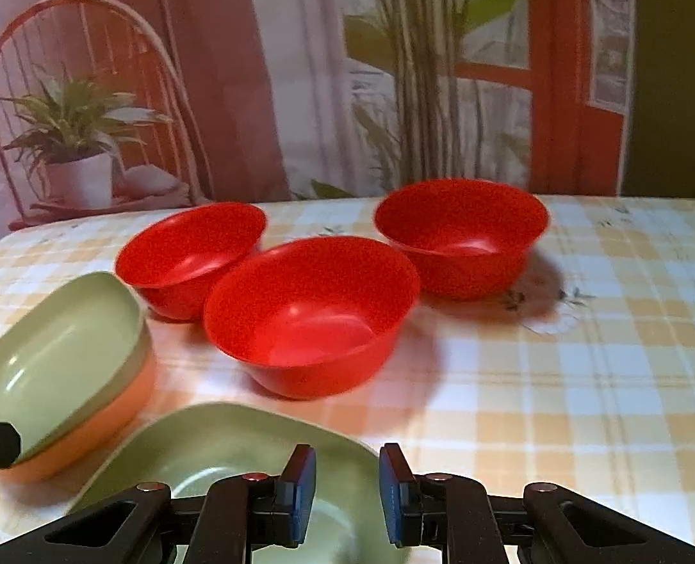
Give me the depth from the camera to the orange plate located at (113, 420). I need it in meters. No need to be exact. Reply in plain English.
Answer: 0.24 m from the camera.
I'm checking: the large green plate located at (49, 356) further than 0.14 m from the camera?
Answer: yes
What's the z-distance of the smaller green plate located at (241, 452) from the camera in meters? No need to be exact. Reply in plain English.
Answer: Depth: 0.22 m.
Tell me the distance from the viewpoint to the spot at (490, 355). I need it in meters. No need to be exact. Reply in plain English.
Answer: The camera is 0.27 m from the spot at (490, 355).
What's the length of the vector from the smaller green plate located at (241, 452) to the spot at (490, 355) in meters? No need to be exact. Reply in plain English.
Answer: Just about 0.15 m.
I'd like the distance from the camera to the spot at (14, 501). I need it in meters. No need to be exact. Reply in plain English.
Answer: Approximately 0.22 m.
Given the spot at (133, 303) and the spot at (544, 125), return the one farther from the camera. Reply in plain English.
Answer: The spot at (544, 125), I'd say.
